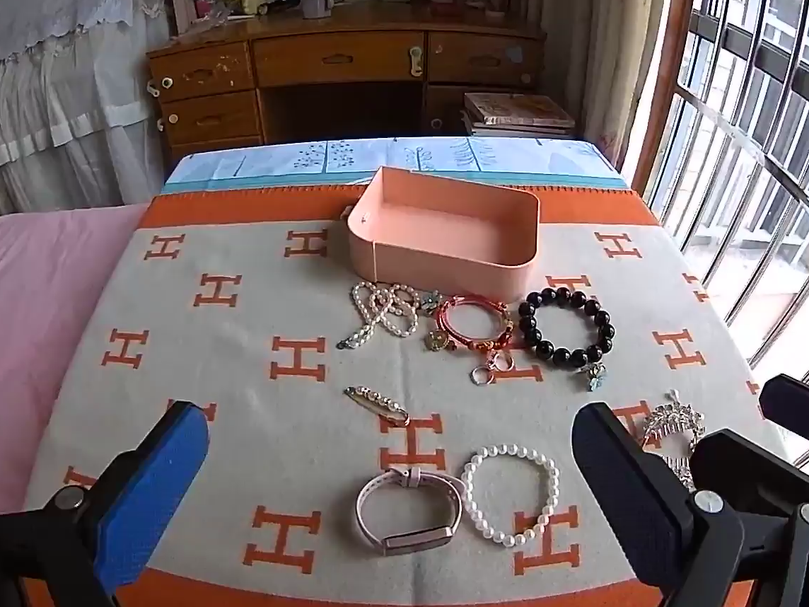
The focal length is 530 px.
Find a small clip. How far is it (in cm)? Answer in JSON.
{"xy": [375, 405], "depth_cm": 34.6}
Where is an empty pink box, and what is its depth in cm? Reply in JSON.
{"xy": [444, 236], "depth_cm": 47.3}
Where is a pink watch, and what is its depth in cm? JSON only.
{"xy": [408, 509], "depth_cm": 29.1}
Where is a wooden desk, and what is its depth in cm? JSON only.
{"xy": [346, 64], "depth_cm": 84.6}
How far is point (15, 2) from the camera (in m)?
0.616
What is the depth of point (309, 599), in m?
0.253
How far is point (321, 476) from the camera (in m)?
0.310
